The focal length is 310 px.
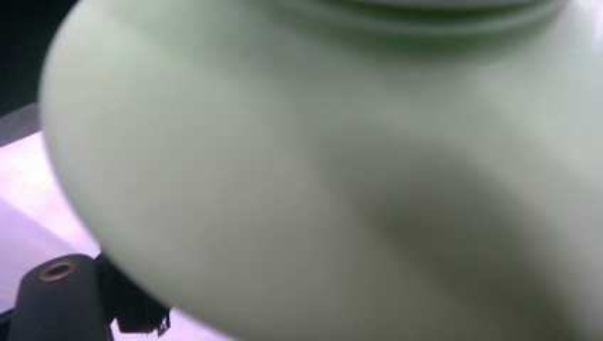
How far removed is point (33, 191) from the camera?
33.8cm

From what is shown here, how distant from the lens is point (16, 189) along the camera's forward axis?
0.337 metres

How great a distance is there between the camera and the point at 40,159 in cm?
36.3

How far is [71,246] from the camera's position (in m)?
0.304

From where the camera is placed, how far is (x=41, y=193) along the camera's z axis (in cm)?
33.6

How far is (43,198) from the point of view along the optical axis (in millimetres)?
333
